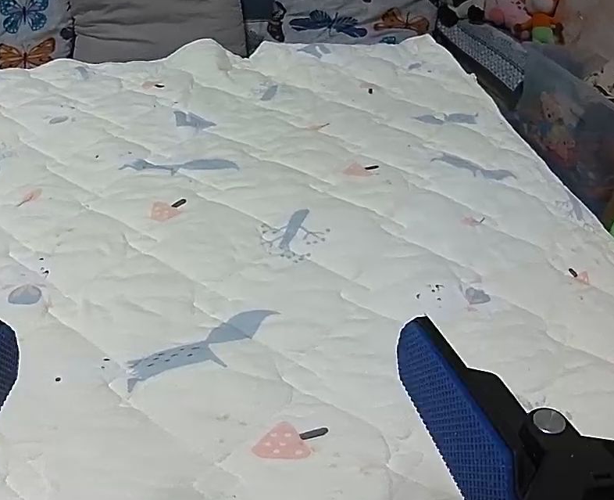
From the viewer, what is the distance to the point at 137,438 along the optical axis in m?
0.22

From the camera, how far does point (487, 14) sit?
1464 mm

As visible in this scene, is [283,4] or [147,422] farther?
[283,4]

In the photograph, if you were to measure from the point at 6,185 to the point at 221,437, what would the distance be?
0.31 metres

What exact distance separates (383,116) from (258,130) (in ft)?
0.50

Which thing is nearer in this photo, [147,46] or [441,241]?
[441,241]

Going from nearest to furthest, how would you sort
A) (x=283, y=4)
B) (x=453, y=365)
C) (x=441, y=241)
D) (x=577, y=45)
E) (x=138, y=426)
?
1. (x=453, y=365)
2. (x=138, y=426)
3. (x=441, y=241)
4. (x=577, y=45)
5. (x=283, y=4)

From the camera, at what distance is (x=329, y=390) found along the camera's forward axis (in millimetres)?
260

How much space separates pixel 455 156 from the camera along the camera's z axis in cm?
47.4

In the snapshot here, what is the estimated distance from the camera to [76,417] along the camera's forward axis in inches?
8.81

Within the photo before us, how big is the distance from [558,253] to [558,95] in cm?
89.3

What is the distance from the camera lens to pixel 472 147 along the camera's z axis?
1.610 feet

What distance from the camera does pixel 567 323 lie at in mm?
312

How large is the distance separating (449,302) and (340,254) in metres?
0.09

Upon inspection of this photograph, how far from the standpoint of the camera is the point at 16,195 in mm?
359

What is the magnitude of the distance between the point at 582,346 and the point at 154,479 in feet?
0.93

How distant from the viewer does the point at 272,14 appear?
61.10 inches

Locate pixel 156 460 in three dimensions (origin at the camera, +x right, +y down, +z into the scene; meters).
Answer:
(-0.069, 0.106, 0.215)

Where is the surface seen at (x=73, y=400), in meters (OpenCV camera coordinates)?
(-0.122, 0.085, 0.230)

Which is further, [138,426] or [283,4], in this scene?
[283,4]

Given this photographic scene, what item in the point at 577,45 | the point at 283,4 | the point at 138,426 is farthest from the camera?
the point at 283,4

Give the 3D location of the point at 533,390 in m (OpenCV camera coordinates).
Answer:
(0.143, 0.089, 0.268)
